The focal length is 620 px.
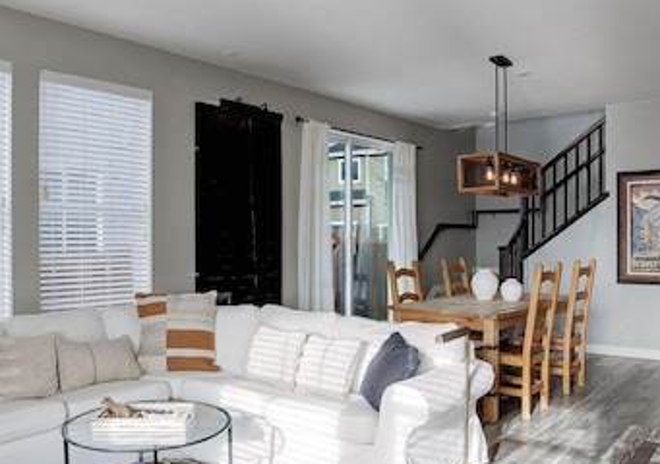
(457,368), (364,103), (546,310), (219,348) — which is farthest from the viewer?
(364,103)

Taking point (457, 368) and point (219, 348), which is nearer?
point (457, 368)

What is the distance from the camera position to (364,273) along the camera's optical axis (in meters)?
7.17

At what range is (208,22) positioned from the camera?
435 centimetres

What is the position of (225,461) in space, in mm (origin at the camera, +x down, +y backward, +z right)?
(1308, -3432, -598)

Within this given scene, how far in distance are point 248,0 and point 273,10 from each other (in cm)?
22

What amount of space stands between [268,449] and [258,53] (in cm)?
317

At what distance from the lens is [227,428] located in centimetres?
280

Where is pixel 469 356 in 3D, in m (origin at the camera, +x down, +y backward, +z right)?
(0.61, -3.05, 0.67)

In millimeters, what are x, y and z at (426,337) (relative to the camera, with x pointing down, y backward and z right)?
(602, -3544, 537)

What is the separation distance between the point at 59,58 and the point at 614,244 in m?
6.13

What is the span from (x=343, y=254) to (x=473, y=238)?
302 centimetres

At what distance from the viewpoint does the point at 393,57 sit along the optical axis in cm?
524

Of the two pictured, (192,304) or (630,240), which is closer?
(192,304)

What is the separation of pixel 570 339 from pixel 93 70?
14.1 ft

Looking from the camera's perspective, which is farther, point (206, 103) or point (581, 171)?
point (581, 171)

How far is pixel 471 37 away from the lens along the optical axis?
15.8 ft

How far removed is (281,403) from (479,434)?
1.10 metres

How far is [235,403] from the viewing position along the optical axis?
3498 mm

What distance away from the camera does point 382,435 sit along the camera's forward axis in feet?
9.65

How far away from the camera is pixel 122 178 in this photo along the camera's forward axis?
4638 millimetres

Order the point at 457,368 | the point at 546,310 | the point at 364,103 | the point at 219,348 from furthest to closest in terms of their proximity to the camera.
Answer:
1. the point at 364,103
2. the point at 546,310
3. the point at 219,348
4. the point at 457,368

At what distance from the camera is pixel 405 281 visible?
7420 mm
